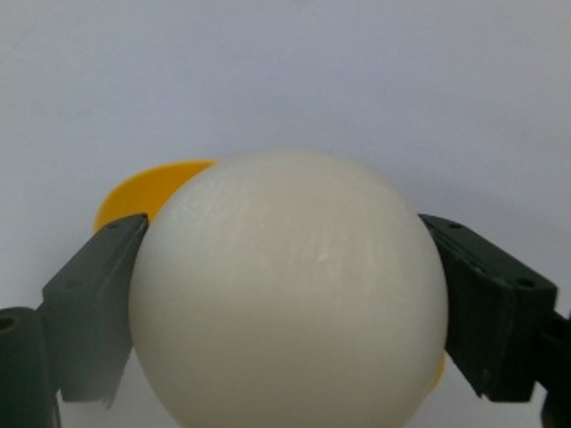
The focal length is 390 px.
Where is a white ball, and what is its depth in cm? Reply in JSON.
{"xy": [289, 309], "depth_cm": 6.4}
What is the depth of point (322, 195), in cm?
7.2
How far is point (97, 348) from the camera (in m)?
0.067
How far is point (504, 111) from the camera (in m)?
0.205
